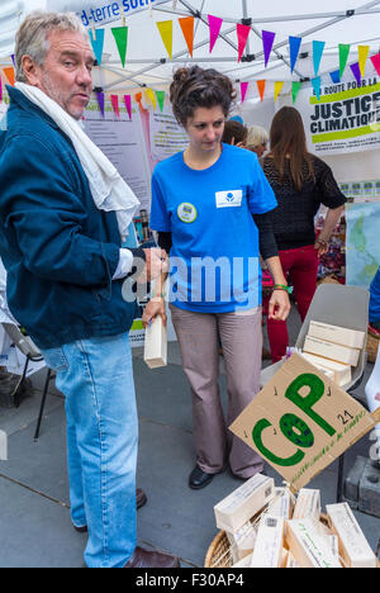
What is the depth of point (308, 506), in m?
1.524
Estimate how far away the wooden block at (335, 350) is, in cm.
200.6
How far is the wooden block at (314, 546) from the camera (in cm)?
126.1
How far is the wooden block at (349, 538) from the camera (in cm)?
133.1
